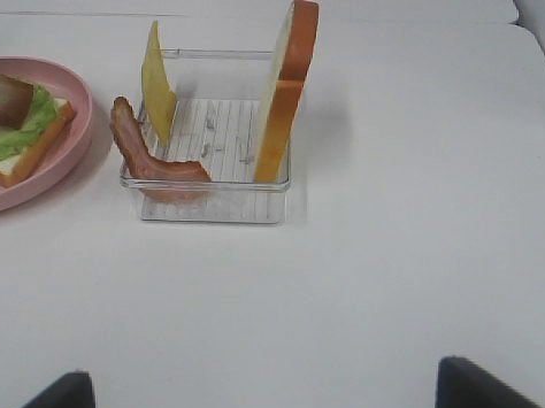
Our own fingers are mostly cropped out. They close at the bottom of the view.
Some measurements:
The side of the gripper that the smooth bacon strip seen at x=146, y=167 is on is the left.
